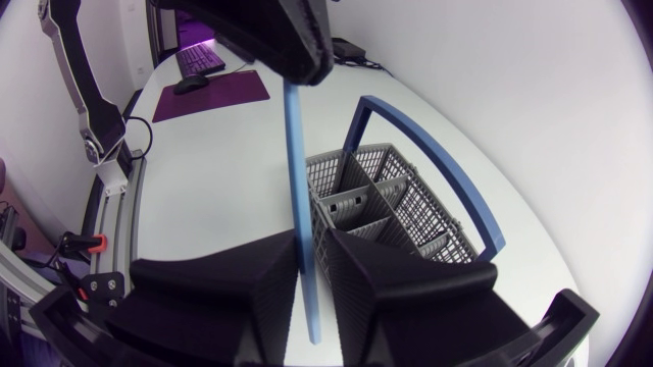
* **depth to the blue utensil @ x=301, y=184 (inches):** 4
* **farther from viewpoint point x=268, y=77 vs point x=364, y=233:** point x=268, y=77
* **point x=150, y=158 or point x=402, y=157 in front:** point x=402, y=157
* **depth of point x=462, y=193 (inches):** 6
